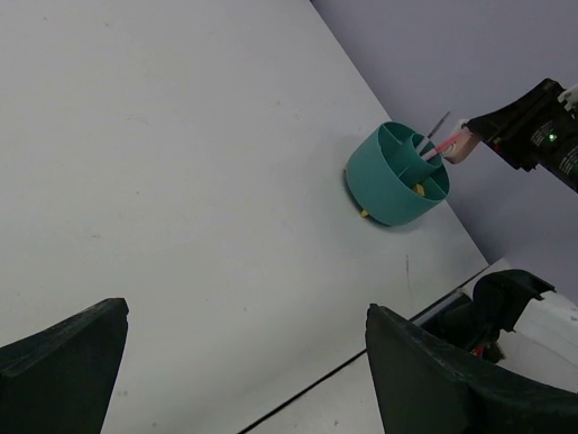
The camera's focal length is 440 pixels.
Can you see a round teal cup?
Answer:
yes
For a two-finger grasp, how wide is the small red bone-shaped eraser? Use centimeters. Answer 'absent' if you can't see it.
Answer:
absent
